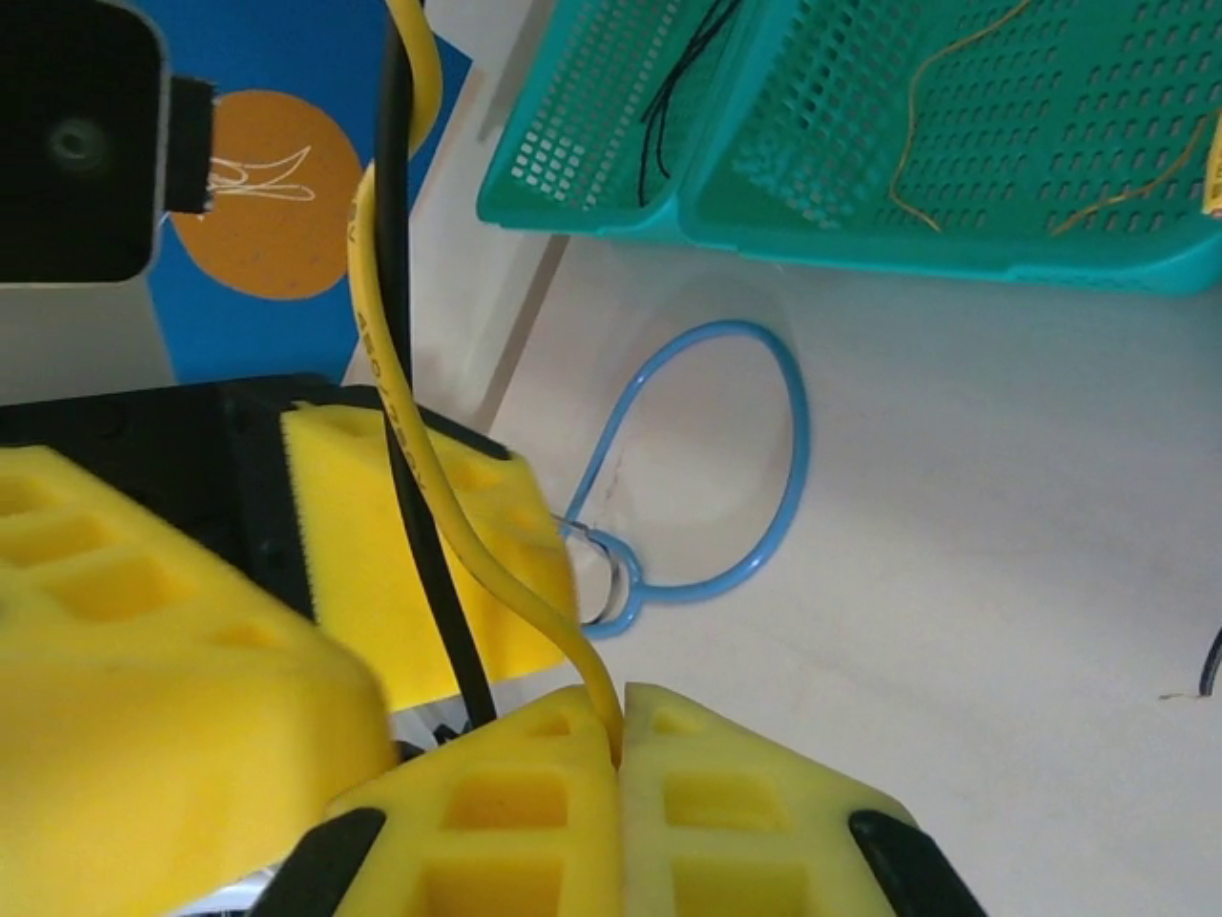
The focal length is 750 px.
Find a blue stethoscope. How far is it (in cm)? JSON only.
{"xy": [631, 583], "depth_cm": 49.7}
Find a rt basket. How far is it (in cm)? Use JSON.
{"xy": [1072, 106], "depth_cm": 36.6}
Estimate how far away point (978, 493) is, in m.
0.351
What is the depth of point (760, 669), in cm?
41.3
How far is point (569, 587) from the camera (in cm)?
10.4
